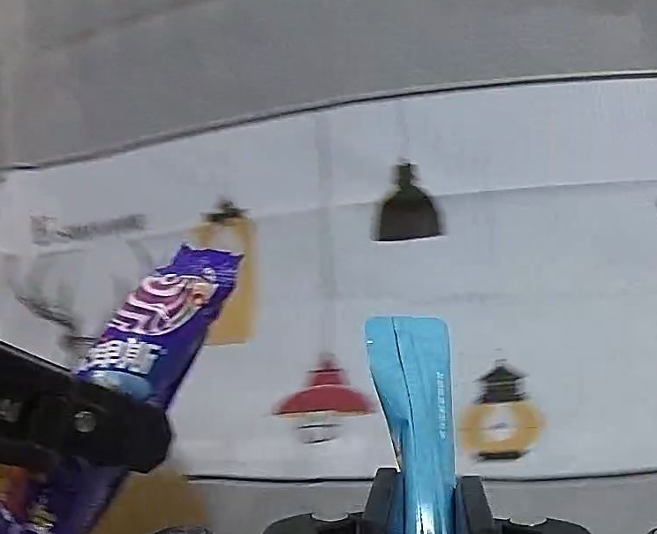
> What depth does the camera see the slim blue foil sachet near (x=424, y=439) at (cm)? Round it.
Roughly 14 cm from the viewpoint.
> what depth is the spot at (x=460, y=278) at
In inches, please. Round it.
Maybe 20 in.
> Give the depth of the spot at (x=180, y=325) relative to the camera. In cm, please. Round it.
About 19 cm.
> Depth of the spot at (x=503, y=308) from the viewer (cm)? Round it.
Somewhere near 49 cm.
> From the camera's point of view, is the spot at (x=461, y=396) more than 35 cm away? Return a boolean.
true
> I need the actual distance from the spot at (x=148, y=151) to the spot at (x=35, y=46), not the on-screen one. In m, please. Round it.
They're about 0.20 m apart.
